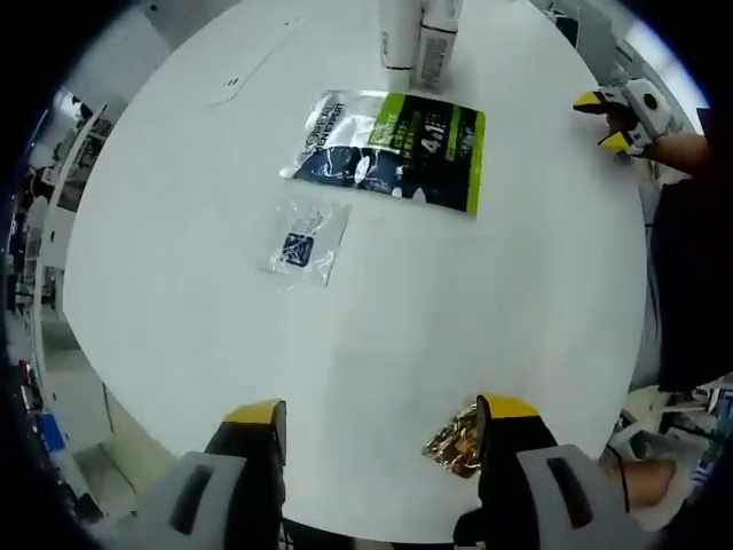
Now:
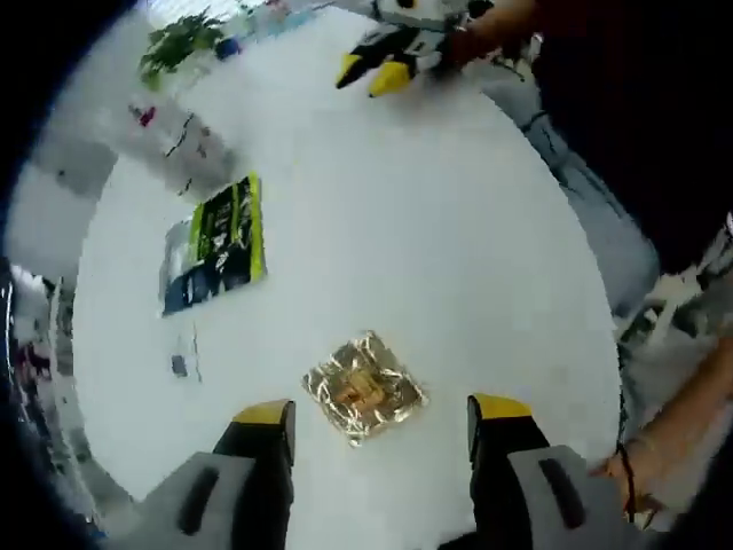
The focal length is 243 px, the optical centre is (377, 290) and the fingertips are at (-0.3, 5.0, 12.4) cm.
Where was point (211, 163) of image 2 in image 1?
[440, 69]
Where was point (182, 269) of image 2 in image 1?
[357, 143]
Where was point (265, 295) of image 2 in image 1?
[463, 233]
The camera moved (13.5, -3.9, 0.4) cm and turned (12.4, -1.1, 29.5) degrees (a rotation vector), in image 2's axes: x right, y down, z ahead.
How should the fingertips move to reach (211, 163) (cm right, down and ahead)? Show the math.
In image 1: (440, 69)
Lens distortion: too large to triangulate
Estimated depth ≈ 18.4 cm
Right of the camera ≈ -17.4 cm
Down from the camera ≈ -13.4 cm
Offset = (right, down, depth) - fingertips = (-17.4, -13.4, 18.4) - (-0.3, 5.0, 12.4) = (-17.1, -18.4, 6.0) cm
Would closing now pinch that exact spot? no
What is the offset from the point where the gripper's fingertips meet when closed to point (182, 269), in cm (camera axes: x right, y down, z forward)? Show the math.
In image 1: (357, 143)
Lens distortion: too large to triangulate
Estimated depth ≈ 18.7 cm
Right of the camera ≈ -19.7 cm
Down from the camera ≈ -2.1 cm
Offset = (right, down, depth) - fingertips = (-19.7, -2.1, 18.7) - (-0.3, 5.0, 12.4) = (-19.4, -7.1, 6.3) cm
Would closing now pinch that exact spot? no
